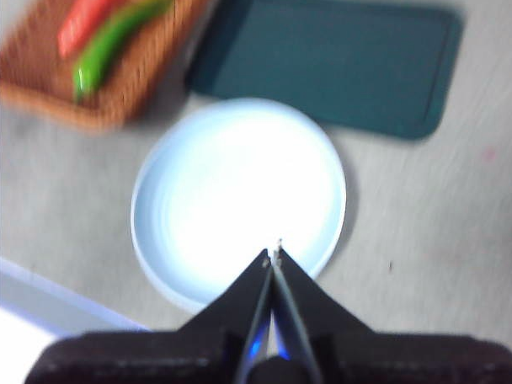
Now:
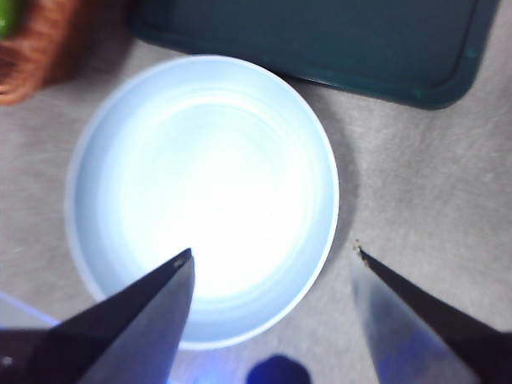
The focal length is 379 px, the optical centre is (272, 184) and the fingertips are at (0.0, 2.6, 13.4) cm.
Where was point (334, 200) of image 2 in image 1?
[342, 202]
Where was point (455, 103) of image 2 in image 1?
[427, 137]
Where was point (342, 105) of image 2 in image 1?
[347, 139]
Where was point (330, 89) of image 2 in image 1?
[339, 126]
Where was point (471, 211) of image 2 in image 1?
[443, 210]
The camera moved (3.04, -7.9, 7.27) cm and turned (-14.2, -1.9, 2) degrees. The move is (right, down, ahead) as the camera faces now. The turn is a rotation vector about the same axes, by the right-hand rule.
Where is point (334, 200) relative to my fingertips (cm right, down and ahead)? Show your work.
In image 1: (342, 202)
Lens distortion: small
Corrected for the turn = (342, 202) rotated by (14.2, 1.9, -2) degrees = (356, 104)
Disparity in y = 104 - 200 = -96 px
Pixels from centre = 104 - 184 = -80 px
Depth = (focal length * move down - pixels from centre * move ahead) / disparity = (379 * (-7.9) - (-80) * 7.27) / (-96) = (-2994.1 - (-581.6)) / (-96) = -2412.5 / (-96) = 25.1 cm
Right of the camera = (x - centre x) * depth / focal length = (334 - 272) * 25.1 / 379 = 4.1 cm
Down from the camera = (y - centre y) * depth / focal length = (200 - 184) * 25.1 / 379 = 1.1 cm
From the fingertips = (right, down, depth) - fingertips = (4.1, 1.1, 25.1) - (0.0, 2.6, 13.4) = (4.1, -1.5, 11.7) cm
Between the fingers? no
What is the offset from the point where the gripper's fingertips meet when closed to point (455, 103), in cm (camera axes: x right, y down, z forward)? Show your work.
In image 1: (427, 137)
Lens distortion: small
Corrected for the turn = (427, 137) rotated by (14.2, 1.9, -2) degrees = (449, 29)
Disparity in y = 29 - 103 = -74 px
Pixels from centre = 29 - 184 = -155 px
Depth = (focal length * move down - pixels from centre * move ahead) / disparity = (379 * (-7.9) - (-155) * 7.27) / (-74) = (-2994.1 - (-1126.85)) / (-74) = -1867.25 / (-74) = 25.2 cm
Right of the camera = (x - centre x) * depth / focal length = (455 - 272) * 25.2 / 379 = 12.2 cm
Down from the camera = (y - centre y) * depth / focal length = (103 - 184) * 25.2 / 379 = -5.4 cm
From the fingertips = (right, down, depth) - fingertips = (12.2, -5.4, 25.2) - (0.0, 2.6, 13.4) = (12.2, -8.0, 11.8) cm
Between the fingers? no
